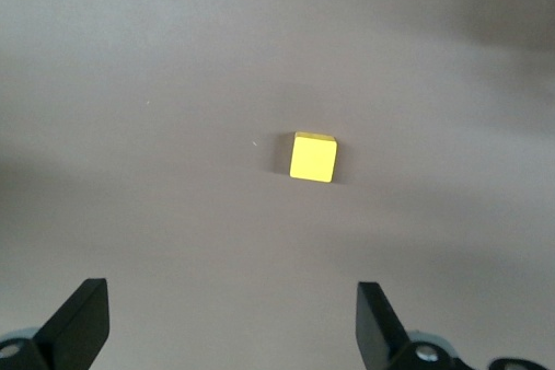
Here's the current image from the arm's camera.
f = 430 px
Distance of the yellow block from the lens?
[a] 330 mm
[b] 507 mm

[b] 507 mm

Does the ray from the fingers go within 50 mm of the yellow block?
[a] Yes
[b] No

[b] No

